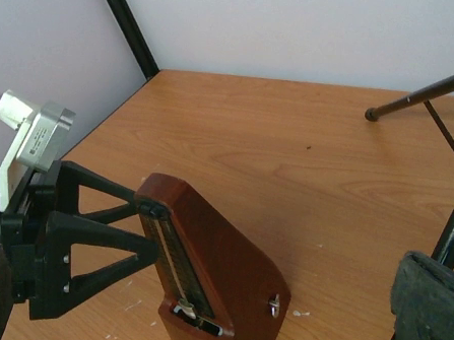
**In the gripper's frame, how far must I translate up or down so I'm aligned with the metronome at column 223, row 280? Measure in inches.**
7.1in down

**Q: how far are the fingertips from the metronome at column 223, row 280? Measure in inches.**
about 9.3in

